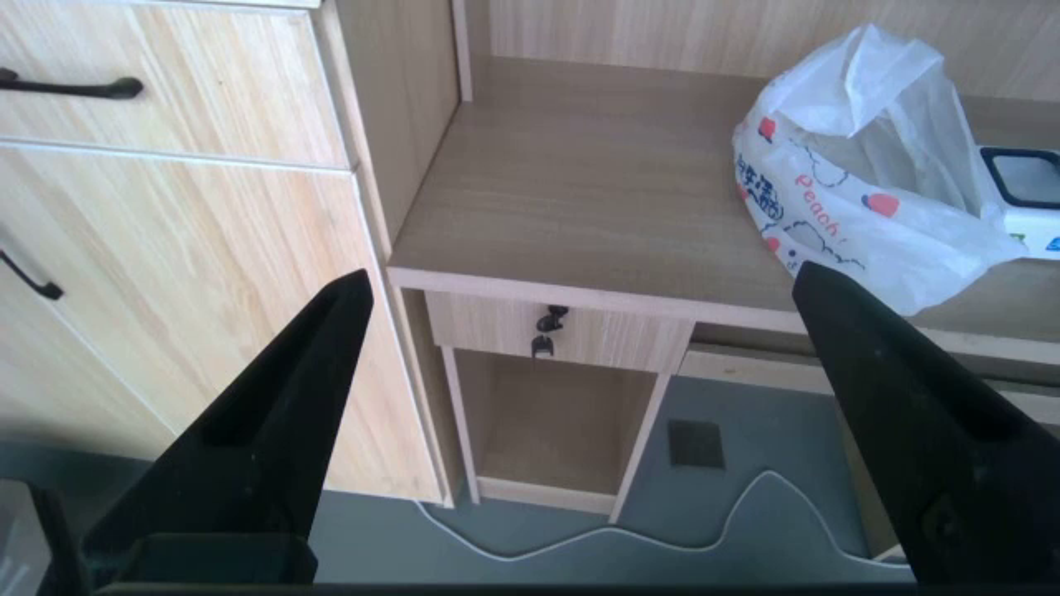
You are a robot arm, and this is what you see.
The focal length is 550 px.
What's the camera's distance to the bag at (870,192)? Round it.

47 cm.

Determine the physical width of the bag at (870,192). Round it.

23 cm.

